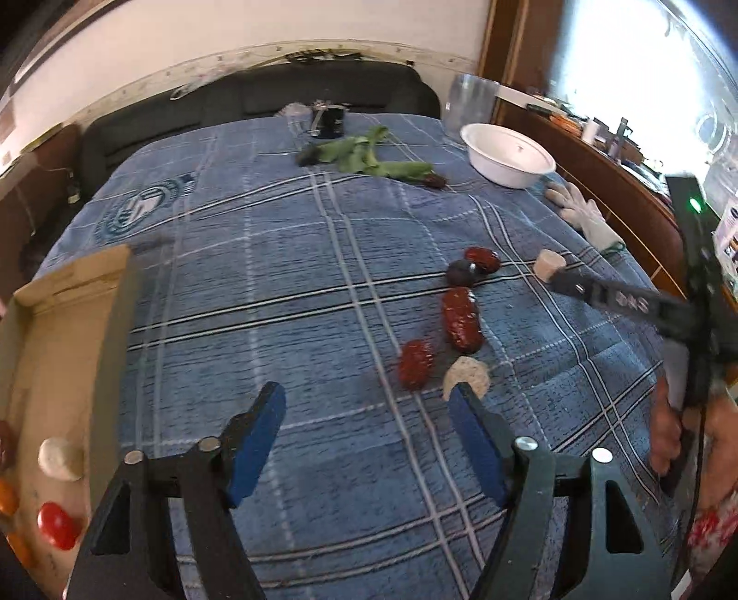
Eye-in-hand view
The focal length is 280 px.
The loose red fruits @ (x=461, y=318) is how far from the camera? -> 16.6 centimetres
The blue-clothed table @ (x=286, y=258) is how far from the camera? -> 21.2 centimetres
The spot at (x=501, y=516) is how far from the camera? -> 11.0 centimetres
